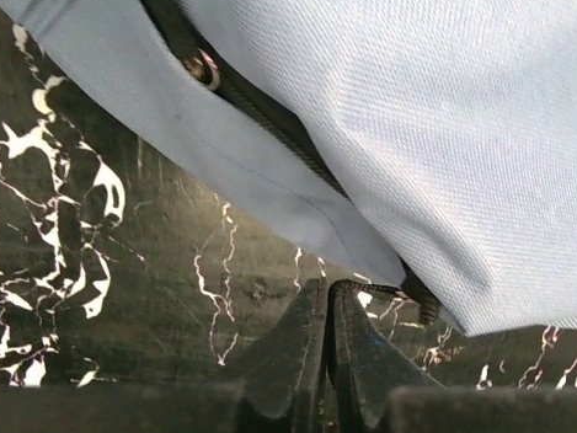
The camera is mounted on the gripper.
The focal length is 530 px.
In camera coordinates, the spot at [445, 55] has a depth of 12 centimeters.
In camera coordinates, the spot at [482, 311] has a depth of 14 centimeters.
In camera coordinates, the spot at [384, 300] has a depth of 30 centimeters.
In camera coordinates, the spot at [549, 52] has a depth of 13 centimeters.
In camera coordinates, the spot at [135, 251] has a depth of 26 centimeters.
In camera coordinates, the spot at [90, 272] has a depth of 26 centimeters.
